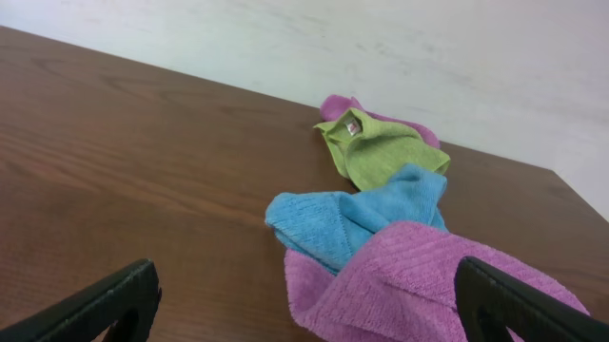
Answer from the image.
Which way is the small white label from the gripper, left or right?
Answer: right
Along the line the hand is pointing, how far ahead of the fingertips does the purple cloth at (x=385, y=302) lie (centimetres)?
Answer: 10.0
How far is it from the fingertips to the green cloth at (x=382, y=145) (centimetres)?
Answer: 35.4
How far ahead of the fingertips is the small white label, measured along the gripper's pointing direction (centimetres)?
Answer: 35.7
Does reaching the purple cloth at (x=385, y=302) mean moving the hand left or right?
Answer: right
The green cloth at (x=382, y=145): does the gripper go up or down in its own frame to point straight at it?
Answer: down
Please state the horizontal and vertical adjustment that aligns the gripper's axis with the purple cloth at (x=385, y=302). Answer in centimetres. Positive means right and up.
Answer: (6.4, -11.9)
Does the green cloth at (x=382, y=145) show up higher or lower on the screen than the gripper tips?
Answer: higher
